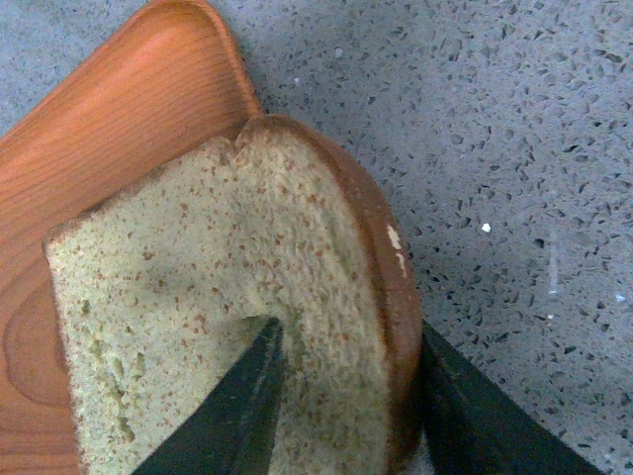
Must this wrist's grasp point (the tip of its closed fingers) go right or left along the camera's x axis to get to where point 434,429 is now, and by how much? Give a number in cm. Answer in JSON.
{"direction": "right", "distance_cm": 1.8}

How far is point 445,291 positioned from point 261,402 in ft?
0.20

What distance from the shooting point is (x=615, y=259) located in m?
0.10

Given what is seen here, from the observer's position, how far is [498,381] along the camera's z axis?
10.4 centimetres

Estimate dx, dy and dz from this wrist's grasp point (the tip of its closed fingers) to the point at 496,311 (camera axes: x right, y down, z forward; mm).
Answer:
(40, -4, 5)

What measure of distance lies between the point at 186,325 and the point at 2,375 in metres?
0.15

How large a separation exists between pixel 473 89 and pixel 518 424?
0.09 metres

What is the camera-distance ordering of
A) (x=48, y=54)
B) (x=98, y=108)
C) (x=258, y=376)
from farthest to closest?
(x=48, y=54) > (x=98, y=108) > (x=258, y=376)

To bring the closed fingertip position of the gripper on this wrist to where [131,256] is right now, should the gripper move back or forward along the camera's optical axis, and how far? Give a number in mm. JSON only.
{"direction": "forward", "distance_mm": 26}

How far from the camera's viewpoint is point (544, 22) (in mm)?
105

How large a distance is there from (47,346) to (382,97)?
0.19m

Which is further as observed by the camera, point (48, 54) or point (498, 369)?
point (48, 54)

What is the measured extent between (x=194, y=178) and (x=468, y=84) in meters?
0.08

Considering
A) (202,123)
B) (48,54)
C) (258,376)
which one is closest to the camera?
(258,376)

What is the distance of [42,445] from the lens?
182 millimetres

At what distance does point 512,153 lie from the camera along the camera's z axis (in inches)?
4.18

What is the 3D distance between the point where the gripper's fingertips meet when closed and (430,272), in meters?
0.03

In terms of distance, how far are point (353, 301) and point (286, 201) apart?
28mm

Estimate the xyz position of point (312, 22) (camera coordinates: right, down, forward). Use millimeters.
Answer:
(-2, -76, 136)

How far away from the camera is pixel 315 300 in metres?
0.09

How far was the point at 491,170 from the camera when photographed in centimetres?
10.8

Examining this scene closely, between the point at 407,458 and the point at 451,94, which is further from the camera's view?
the point at 451,94

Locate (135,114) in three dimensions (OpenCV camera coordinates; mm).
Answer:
(-78, -55, 169)

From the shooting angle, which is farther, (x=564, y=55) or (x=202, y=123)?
(x=202, y=123)

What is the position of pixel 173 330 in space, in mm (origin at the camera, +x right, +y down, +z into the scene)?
(-42, 26, 116)

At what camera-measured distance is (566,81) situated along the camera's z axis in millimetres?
102

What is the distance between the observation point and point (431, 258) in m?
0.11
